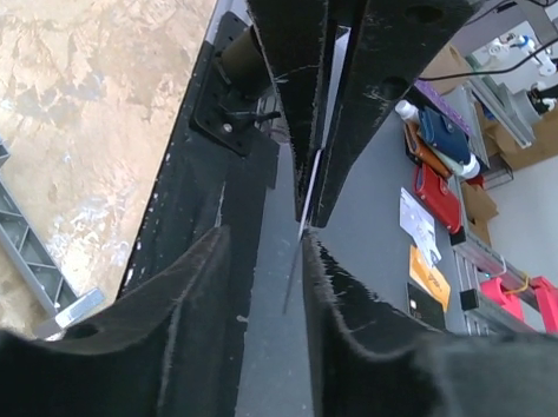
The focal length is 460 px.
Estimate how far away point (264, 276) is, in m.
0.42
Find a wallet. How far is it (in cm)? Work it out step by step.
Location: (432, 190)
Endpoints: (416, 171), (460, 224)
Apparent span = sqrt((460 - 416)^2 + (224 - 171)^2) = 69 px
True span: about 11.8 cm
Depth = focal length * true span / apparent span = 460 * 11.8 / 69 = 78.7 cm
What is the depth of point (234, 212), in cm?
42.8
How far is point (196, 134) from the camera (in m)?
0.44
